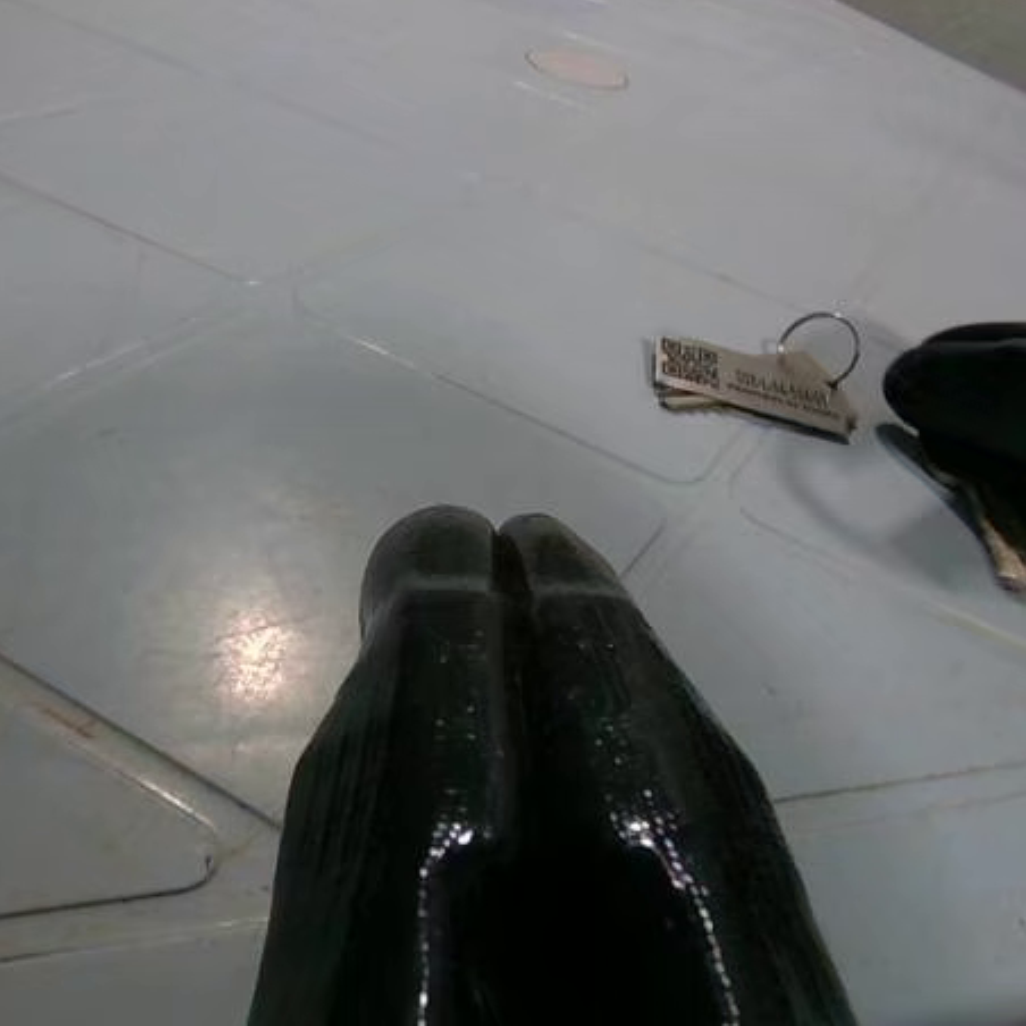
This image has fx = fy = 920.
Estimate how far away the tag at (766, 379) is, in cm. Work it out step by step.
Actual size ≈ 5.0 cm
Edge pixels: (657, 350), (848, 402)
Apparent size = √((848 - 657)² + (402 - 350)²) = 198 px
Distance = focal length × actual size / apparent size = 920 × 5.0 / 198 = 23.2 cm
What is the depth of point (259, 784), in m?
0.123
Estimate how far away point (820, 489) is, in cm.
20.5
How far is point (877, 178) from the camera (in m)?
0.390
